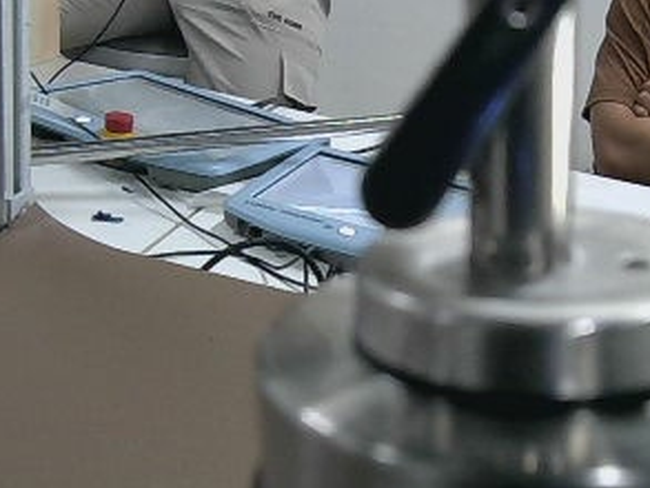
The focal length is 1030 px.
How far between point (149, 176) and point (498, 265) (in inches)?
32.59

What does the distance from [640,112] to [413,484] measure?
129.2 centimetres

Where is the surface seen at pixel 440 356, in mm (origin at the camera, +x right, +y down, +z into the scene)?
(25, 24, 216)

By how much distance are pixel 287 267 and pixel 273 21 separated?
81.9cm

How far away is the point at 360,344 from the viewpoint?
239 millimetres

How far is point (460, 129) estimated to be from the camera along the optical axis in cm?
20.6

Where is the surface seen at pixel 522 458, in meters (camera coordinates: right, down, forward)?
(0.040, 0.043, 0.203)

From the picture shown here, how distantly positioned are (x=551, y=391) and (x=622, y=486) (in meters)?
0.024

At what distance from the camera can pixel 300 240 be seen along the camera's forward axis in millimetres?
896

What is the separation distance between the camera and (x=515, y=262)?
22.7cm

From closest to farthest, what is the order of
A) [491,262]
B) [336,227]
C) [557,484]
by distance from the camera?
[557,484] < [491,262] < [336,227]

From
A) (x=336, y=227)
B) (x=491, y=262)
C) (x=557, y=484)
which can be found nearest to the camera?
(x=557, y=484)

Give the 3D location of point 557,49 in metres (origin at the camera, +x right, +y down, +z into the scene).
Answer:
(0.049, -0.041, 0.214)

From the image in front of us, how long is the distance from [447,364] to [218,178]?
80.4 cm

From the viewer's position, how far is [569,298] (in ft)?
0.708

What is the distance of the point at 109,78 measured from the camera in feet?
4.057

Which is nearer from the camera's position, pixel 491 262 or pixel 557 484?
pixel 557 484

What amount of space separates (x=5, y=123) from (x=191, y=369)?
0.642 feet

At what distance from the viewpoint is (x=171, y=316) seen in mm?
584

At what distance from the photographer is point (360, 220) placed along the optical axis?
94.0cm

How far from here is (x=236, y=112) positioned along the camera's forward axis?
119.0 centimetres
